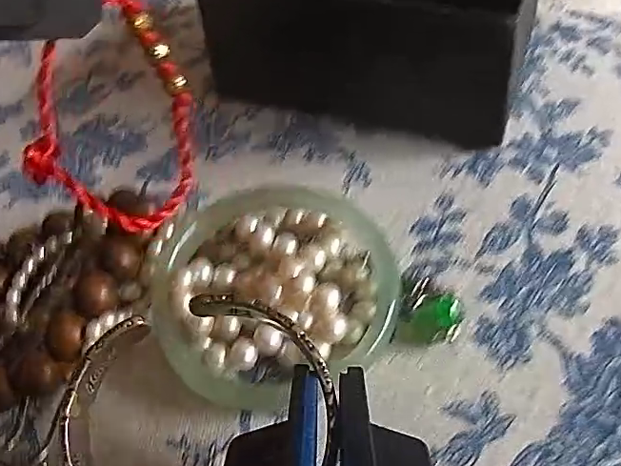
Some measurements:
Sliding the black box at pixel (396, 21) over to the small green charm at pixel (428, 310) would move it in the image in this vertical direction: down.
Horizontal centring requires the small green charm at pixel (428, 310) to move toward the left.
